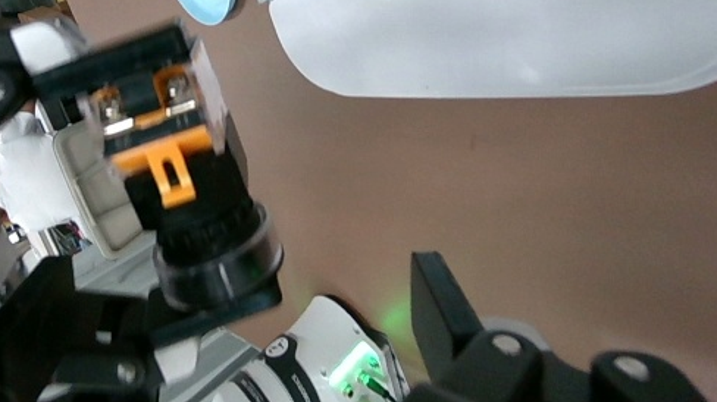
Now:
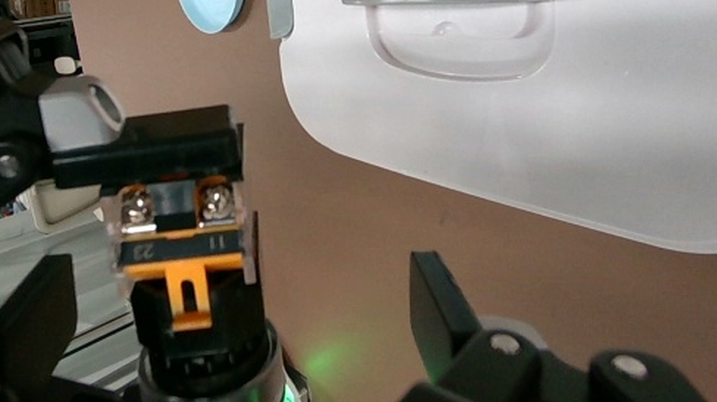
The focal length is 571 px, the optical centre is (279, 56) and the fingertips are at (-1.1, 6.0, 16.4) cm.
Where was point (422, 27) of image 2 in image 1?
out of view
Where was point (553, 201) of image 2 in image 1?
[554, 79]
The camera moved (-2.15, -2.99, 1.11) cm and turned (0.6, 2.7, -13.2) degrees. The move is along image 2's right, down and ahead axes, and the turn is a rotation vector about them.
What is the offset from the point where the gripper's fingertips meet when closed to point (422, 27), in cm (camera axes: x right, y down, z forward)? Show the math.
Match in image 1: out of view, so can't triangulate
Depth by eye ≈ 34.3 cm
Right of the camera = (x - centre x) * depth / focal length = (422 - 279) * 34.3 / 571 = 8.6 cm
Down from the camera = (y - centre y) * depth / focal length = (27 - 56) * 34.3 / 571 = -1.7 cm
From the fingertips = (right, down, depth) - fingertips = (8.6, -1.7, 34.3) - (-1.1, 6.0, 16.4) = (9.7, -7.7, 17.9) cm
Between the fingers? no
